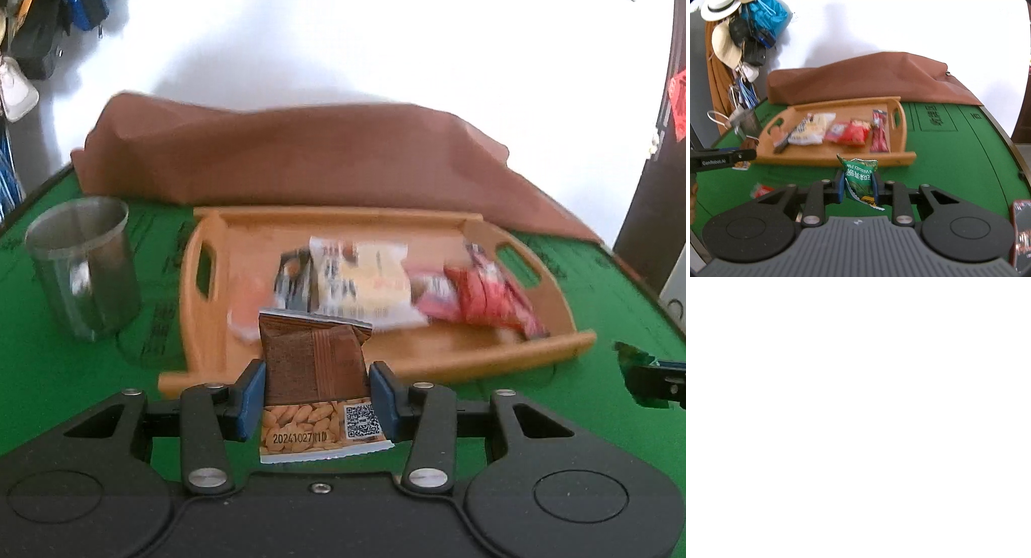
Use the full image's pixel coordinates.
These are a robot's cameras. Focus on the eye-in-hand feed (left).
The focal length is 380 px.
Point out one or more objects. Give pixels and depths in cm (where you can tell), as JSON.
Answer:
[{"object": "white-yellow packet", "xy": [363, 283], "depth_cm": 31.4}, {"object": "metal mug", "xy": [84, 267], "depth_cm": 21.2}, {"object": "brown cloth", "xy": [302, 161], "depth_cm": 50.6}, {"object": "wooden tray", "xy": [424, 358]}, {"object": "brown almond snack packet", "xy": [315, 363], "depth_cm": 15.4}]

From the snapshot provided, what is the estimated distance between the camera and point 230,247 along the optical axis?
1.253 feet

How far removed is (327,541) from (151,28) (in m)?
1.04

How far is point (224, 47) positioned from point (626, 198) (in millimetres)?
1500

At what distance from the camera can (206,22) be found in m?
0.72

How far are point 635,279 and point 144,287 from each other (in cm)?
68.8

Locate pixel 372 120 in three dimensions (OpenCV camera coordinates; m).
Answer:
(0.048, -0.248, 0.553)

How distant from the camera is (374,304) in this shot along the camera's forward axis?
294mm

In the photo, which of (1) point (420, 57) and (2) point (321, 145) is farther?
(1) point (420, 57)

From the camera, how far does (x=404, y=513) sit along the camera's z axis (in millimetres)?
52

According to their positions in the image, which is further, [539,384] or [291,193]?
[291,193]

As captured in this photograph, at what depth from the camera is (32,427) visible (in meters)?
0.18

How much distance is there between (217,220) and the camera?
1.296 feet

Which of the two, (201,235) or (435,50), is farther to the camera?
(435,50)

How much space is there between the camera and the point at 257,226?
423 millimetres

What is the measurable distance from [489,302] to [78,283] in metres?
0.32

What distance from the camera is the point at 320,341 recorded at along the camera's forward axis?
16.2cm

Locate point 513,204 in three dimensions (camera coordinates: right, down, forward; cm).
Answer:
(26.9, -11.6, 54.2)
